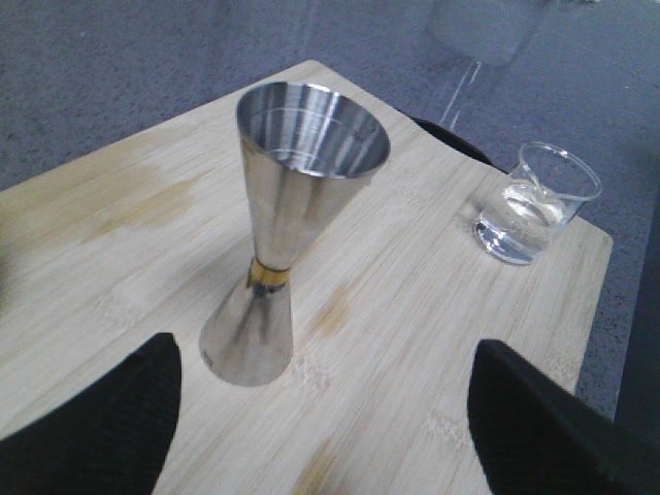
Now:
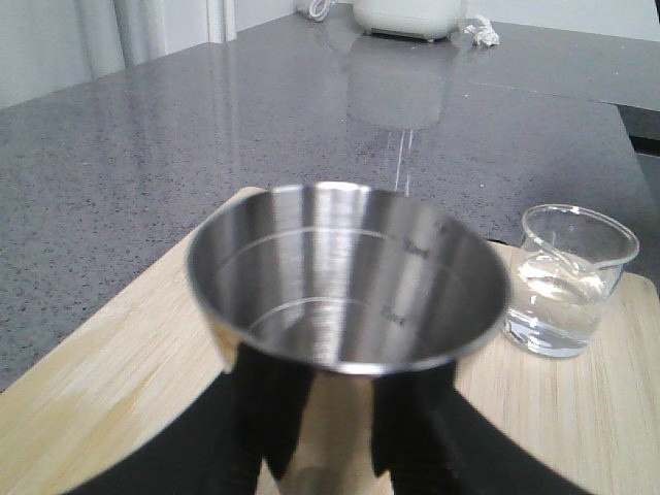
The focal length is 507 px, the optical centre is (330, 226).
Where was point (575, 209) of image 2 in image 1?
[564, 153]
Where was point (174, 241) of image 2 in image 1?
[240, 86]
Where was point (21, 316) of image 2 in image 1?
[114, 103]
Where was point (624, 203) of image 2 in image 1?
[632, 180]
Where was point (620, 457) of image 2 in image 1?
[519, 333]
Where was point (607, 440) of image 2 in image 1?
[515, 321]
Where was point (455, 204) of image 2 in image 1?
[484, 134]
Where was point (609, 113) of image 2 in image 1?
out of view
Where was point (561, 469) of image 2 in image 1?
[473, 324]
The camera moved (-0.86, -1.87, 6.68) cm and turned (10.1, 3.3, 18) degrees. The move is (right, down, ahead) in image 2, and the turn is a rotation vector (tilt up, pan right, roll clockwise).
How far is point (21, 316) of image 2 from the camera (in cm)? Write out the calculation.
Same point in image 1: (114, 103)
Lens distortion: small
Without the rotation = (114, 103) rotated by (-10.1, -3.3, -18) degrees = (68, 269)
Shift in x = 68 - 21 = 47 px
Pixels from centre = 68 - 330 = -262 px
Depth = (focal length * move right - pixels from centre * move ahead) / shift = (507 * (-0.86) - (-262) * 6.68) / 47 = (-436.02 - (-1750.16)) / 47 = 1314.14 / 47 = 28.0 cm
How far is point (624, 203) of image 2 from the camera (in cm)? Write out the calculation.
Same point in image 1: (632, 180)
Lens distortion: small
Without the rotation = (632, 180) rotated by (-10.1, -3.3, -18) degrees = (576, 186)
Shift in x = 576 - 624 = -48 px
Pixels from centre = 576 - 330 = 246 px
Depth = (focal length * move right - pixels from centre * move ahead) / shift = (507 * (-0.86) - 246 * 6.68) / (-48) = (-436.02 - 1643.28) / (-48) = -2079.3 / (-48) = 43.3 cm
